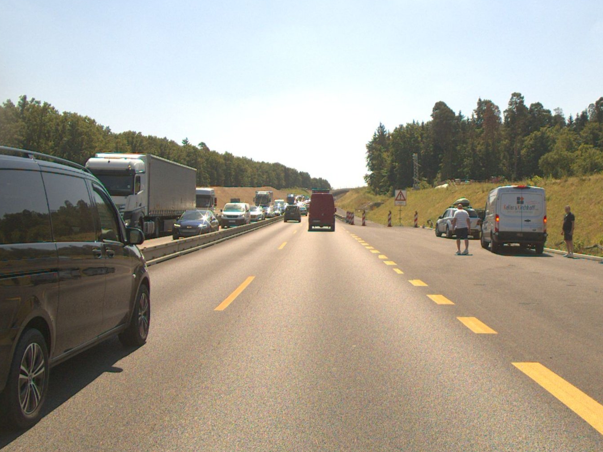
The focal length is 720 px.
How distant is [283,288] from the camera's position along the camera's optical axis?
14.5 m

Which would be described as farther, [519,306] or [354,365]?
[519,306]

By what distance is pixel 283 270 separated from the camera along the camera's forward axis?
60.6 ft

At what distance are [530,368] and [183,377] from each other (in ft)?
11.2

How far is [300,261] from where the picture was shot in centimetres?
2206

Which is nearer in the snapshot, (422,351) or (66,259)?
(66,259)

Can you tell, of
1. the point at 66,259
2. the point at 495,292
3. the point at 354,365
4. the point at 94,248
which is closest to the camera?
the point at 66,259

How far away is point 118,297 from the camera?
707cm

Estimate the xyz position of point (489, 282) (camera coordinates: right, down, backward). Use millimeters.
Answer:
(4208, 1202, -16022)

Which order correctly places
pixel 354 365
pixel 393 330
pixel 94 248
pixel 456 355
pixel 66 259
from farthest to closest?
pixel 393 330, pixel 456 355, pixel 354 365, pixel 94 248, pixel 66 259

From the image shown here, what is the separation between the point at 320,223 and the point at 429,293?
125ft

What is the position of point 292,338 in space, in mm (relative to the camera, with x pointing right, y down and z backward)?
(-107, 1309, -8911)

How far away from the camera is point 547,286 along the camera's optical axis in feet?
50.1

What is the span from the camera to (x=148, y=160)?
117 ft

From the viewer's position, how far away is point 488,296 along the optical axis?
43.6 feet

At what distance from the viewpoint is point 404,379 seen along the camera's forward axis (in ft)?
22.3

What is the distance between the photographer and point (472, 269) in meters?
19.6

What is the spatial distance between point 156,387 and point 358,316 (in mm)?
4689

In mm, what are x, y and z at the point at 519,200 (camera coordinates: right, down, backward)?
(8413, -916, -27427)

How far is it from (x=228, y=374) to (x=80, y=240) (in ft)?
5.95

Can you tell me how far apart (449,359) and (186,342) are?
3067 millimetres

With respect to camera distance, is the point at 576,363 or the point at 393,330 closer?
the point at 576,363

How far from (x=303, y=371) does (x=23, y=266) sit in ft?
9.90
